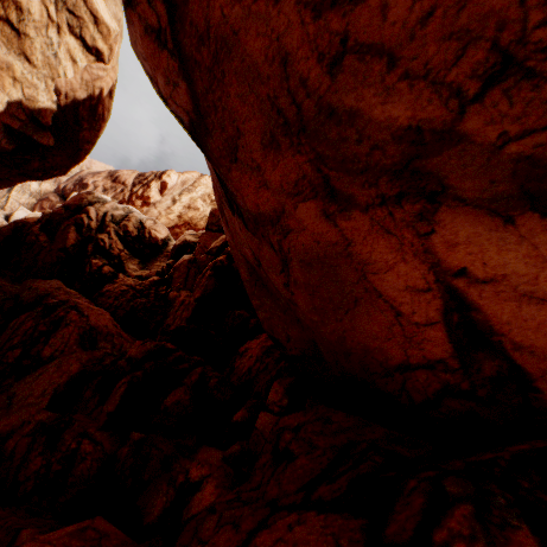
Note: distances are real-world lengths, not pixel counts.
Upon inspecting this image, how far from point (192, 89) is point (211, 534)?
770 centimetres

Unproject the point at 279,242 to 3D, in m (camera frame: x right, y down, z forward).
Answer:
(0.09, -0.73, 8.68)

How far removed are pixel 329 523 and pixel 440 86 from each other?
5807 millimetres

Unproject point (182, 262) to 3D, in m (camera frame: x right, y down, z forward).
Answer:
(-7.51, -0.96, 30.14)

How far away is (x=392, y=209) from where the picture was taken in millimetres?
6385

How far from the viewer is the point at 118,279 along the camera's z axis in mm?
31234

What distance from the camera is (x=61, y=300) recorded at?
2360 cm

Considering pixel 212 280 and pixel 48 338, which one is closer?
pixel 48 338

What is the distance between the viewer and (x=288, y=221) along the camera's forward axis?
7.92 meters

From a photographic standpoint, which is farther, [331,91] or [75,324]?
[75,324]

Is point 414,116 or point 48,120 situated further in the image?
point 48,120

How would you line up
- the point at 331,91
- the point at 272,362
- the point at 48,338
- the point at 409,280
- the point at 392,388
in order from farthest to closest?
the point at 48,338 > the point at 272,362 > the point at 392,388 > the point at 409,280 > the point at 331,91

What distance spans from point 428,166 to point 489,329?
2947mm

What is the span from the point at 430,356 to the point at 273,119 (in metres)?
5.28

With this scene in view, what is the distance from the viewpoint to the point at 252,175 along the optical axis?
24.3 ft

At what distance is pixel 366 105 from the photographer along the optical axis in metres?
5.09

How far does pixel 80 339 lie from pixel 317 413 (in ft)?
55.3

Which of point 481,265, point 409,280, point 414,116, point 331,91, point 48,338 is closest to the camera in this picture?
point 414,116

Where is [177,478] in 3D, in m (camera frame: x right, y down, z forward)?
(-3.05, 6.34, 11.90)

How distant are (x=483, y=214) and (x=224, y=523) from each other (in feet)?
21.2

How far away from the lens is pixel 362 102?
511 centimetres

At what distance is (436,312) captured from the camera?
7.01m

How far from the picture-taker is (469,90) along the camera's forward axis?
4508 mm
